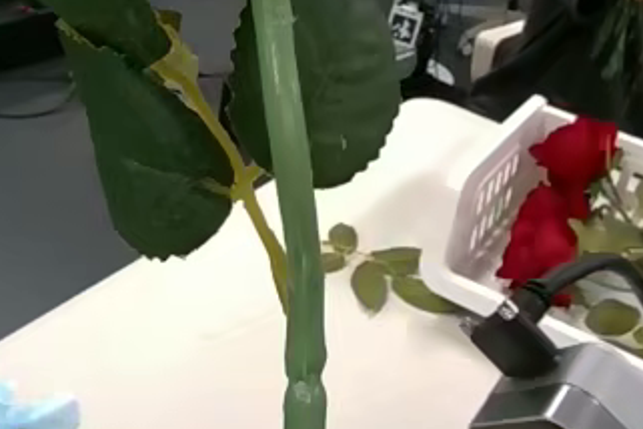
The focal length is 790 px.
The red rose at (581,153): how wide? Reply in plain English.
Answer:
Somewhere near 85 millimeters.
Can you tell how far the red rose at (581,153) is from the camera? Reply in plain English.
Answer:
Depth: 790 millimeters.
